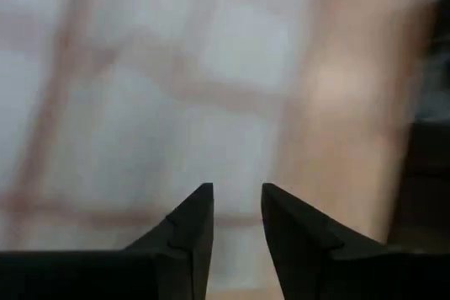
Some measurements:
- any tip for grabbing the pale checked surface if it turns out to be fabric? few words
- Pinch a fold gently
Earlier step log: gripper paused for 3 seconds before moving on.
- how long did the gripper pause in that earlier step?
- It paused for 3 seconds.
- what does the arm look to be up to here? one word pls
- Moving
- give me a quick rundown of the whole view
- The image is very blurry, with two dark gripper fingers pointing in from the bottom edge. Behind them is a pale surface with reddish-brown crossing lines, and a tan strip runs down its right side. The far right is dark and hard to make out.
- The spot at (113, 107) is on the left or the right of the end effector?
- left
